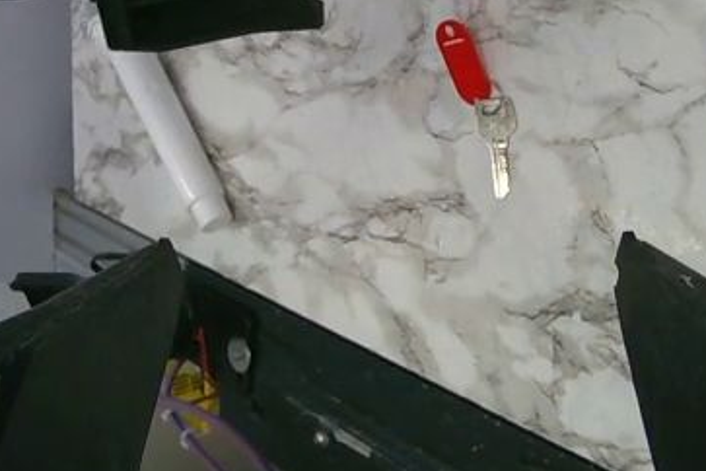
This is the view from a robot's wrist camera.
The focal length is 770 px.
If rows were numbered upward starting from the bottom edge, which of the red tag seen at x=454, y=39 or the key seen at x=496, y=117 would be in a lower-numbered row?
the key
If a scanner read this picture from top to bottom, which of the key seen at x=496, y=117 or the red tag seen at x=454, y=39 would get scanned first?
the red tag
